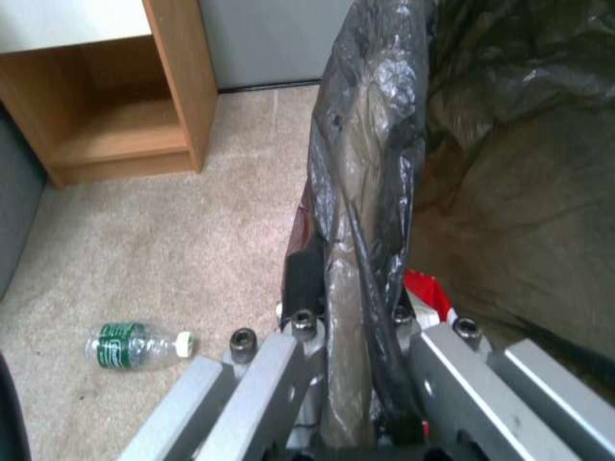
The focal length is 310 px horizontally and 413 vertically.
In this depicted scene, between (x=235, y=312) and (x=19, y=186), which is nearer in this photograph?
(x=235, y=312)

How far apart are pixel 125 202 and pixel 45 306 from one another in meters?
0.260

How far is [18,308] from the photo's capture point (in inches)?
26.09

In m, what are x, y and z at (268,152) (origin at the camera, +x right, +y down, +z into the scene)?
(-0.116, -0.182, 0.923)

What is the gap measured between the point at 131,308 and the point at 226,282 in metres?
0.200

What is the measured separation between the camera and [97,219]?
0.803 m

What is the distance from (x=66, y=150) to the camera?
2.817 feet

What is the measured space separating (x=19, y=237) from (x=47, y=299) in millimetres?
175

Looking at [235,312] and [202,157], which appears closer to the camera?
[235,312]

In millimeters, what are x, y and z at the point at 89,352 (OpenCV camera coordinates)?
(-424, 170, 602)

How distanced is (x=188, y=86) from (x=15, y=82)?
0.402 meters

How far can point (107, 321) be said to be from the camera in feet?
2.109

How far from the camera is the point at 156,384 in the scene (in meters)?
0.579

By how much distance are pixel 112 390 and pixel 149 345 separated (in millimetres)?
86

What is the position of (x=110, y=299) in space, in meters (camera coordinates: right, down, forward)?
(-0.427, 0.105, 0.672)

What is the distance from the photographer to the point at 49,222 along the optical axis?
0.798m

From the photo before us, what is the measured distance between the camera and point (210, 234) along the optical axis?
76.5 cm

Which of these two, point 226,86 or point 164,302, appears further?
point 226,86

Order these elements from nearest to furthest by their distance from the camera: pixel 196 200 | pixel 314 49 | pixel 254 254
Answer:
1. pixel 254 254
2. pixel 196 200
3. pixel 314 49

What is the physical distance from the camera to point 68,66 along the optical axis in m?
0.927

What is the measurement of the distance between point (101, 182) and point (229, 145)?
366mm

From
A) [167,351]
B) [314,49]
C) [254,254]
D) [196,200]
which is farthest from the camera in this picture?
[314,49]

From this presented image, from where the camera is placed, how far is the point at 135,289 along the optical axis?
686mm
